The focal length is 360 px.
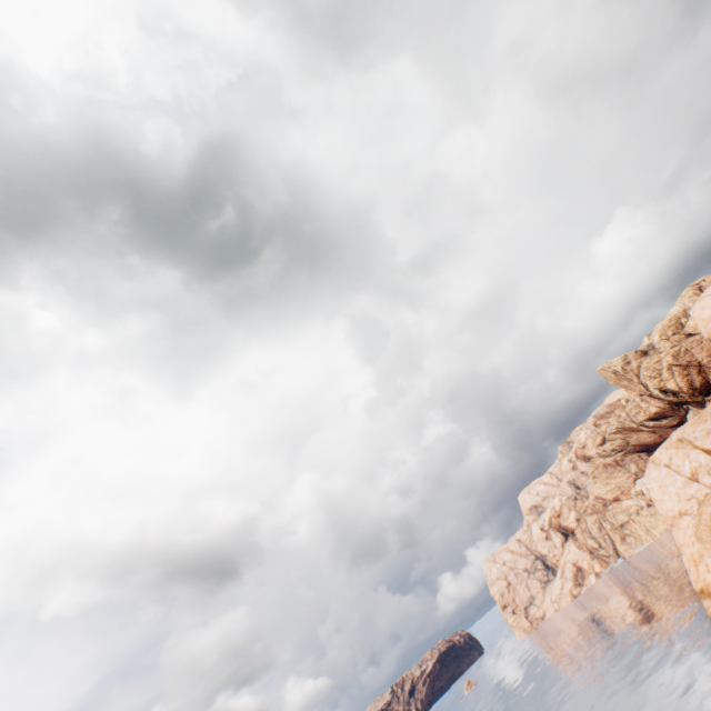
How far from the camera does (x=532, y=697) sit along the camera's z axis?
7806cm

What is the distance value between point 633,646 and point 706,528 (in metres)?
44.6

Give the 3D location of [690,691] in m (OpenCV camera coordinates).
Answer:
(39.75, 39.88, 42.19)

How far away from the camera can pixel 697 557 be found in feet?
125

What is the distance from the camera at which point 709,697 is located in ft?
129

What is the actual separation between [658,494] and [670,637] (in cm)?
3367

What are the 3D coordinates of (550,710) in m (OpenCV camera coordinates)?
(36.06, 65.65, 65.75)

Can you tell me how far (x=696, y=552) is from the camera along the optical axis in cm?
3812

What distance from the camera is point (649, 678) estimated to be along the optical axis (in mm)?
50750

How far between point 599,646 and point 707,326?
240 feet

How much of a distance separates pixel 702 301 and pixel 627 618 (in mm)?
72372

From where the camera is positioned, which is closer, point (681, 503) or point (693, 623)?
point (681, 503)

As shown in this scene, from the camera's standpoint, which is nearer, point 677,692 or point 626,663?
point 677,692

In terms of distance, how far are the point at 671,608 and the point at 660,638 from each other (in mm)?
9518

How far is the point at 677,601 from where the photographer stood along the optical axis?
6494 centimetres

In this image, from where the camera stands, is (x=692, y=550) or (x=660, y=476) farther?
(x=660, y=476)

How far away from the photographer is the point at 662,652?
54000 mm

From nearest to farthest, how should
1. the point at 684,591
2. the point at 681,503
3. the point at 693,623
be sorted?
the point at 681,503
the point at 693,623
the point at 684,591

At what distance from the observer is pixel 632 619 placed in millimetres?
73312

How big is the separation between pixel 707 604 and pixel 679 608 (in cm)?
3716

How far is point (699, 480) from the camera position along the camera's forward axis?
38.2 metres

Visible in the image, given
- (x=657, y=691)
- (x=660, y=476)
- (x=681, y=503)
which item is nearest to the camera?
(x=681, y=503)

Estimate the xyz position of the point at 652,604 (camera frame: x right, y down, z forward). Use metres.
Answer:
(60.03, 50.38, 71.81)
